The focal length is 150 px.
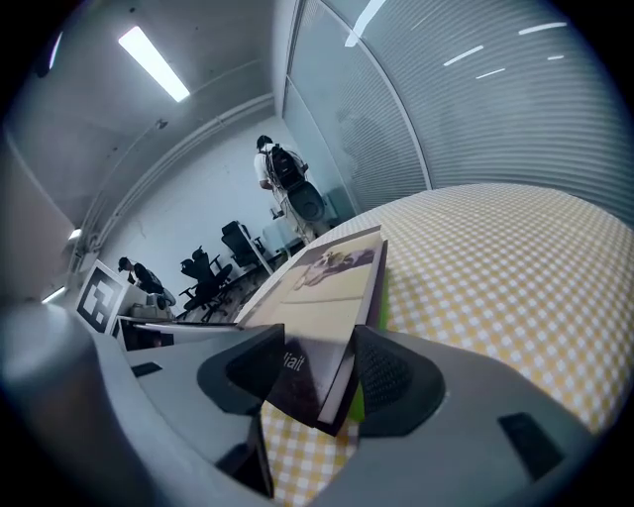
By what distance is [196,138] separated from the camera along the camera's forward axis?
169.5cm

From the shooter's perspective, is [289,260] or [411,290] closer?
[411,290]

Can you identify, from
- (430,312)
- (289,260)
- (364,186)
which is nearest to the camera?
(430,312)

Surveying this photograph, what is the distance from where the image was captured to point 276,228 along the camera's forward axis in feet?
7.756

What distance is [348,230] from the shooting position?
1.798 feet

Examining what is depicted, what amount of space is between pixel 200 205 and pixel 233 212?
27.58 inches

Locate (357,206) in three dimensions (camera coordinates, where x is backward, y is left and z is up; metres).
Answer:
(-1.699, -0.473, 0.552)

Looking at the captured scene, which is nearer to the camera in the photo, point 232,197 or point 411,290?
point 411,290

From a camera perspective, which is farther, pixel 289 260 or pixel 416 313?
pixel 289 260

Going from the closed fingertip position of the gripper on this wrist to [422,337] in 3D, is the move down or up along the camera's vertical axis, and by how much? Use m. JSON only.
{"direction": "down", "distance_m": 0.043}

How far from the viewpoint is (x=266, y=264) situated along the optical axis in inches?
49.50

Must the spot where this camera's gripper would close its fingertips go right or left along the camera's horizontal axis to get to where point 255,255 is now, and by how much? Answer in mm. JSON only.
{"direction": "left", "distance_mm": 1068}

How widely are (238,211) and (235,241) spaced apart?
0.590 meters

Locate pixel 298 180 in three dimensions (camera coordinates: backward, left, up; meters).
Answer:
(-1.420, 0.186, 0.731)

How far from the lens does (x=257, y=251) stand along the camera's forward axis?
3.967ft

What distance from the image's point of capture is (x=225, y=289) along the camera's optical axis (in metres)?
2.599

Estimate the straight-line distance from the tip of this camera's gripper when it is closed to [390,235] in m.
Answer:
0.344

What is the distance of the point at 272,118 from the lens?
87.65 inches

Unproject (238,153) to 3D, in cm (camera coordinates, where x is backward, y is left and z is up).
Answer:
(-232.2, 147.9, 186.2)

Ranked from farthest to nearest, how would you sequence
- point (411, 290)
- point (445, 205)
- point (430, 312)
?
point (445, 205)
point (411, 290)
point (430, 312)

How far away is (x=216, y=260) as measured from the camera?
261.8 centimetres

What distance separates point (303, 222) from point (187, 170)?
9.055 ft

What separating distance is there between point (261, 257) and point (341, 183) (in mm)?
1285

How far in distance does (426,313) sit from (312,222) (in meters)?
1.538

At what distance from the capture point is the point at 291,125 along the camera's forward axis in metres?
1.988

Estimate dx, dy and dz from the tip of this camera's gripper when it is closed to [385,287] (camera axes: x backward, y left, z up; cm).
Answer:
(-12.5, -12.0, -0.4)

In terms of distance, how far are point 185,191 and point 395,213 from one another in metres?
3.538
